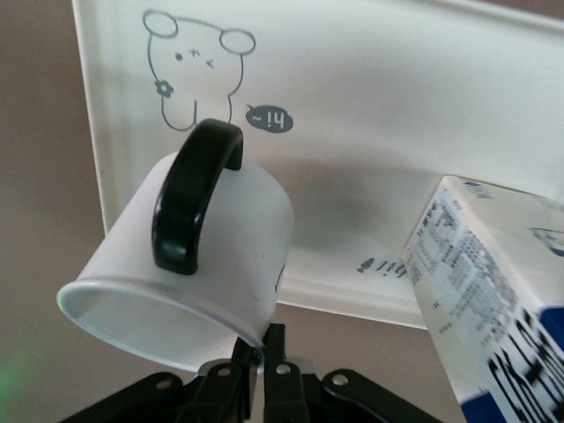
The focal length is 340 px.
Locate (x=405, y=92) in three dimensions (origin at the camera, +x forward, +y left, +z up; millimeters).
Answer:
(186, -66, 67)

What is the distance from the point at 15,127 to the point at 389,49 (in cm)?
23.2

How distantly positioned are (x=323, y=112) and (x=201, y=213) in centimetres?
11.5

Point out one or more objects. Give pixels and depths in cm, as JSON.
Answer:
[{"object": "cup", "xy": [189, 274], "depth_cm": 12.3}]

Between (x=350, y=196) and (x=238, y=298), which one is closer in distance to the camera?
(x=238, y=298)

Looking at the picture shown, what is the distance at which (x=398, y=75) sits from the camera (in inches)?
7.13

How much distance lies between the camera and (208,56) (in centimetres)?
18.3

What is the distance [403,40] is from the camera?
17.2 cm

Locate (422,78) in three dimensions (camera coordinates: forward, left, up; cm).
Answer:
(18.1, -7.3, 7.3)

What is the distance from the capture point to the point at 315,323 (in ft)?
0.971

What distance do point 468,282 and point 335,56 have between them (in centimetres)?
13.5

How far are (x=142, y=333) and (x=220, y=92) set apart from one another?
138 mm

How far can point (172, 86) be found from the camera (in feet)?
0.635

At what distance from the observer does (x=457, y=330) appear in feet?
0.574

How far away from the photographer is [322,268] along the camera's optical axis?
260 millimetres

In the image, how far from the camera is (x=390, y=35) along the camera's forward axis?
0.171m

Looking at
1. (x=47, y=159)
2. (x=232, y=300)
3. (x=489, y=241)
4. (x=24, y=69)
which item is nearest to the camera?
(x=232, y=300)

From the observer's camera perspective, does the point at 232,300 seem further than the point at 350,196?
No
